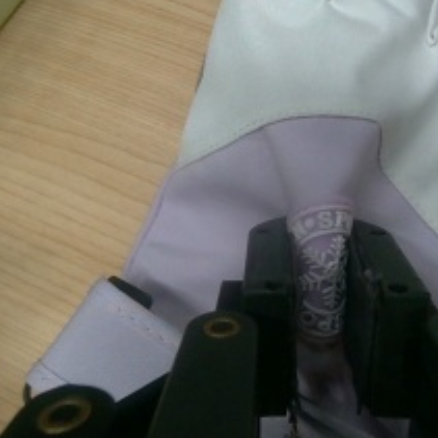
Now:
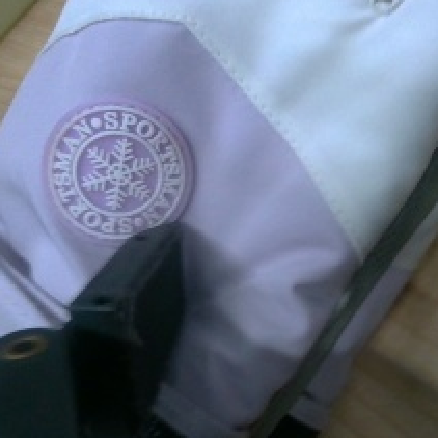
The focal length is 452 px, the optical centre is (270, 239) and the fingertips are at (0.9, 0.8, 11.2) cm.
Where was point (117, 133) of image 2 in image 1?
[332, 232]
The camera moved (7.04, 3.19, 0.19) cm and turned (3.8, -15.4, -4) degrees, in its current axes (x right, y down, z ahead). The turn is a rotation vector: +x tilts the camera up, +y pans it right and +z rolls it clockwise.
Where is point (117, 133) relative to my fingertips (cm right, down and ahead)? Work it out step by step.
In image 1: (332, 232)
Lens distortion: small
Without the rotation = (332, 232) rotated by (-3.8, 15.4, 4) degrees = (463, 272)
Parallax in x = 463 - 117 = 346 px
Pixels from centre = 463 - 270 = 193 px
Depth = (focal length * move right - pixels from centre * move ahead) / parallax = (452 * 7.04 - 193 * 0.19) / 346 = (3182.08 - 36.67) / 346 = 3145.41 / 346 = 9.1 cm
Right of the camera = (x - centre x) * depth / focal length = (117 - 270) * 9.1 / 452 = -3.1 cm
Down from the camera = (y - centre y) * depth / focal length = (133 - 239) * 9.1 / 452 = -2.1 cm
Offset = (right, down, depth) - fingertips = (-3.1, -2.1, 9.1) - (0.9, 0.8, 11.2) = (-4.0, -2.9, -2.1) cm
If I closed now, would that point be between the fingertips? no
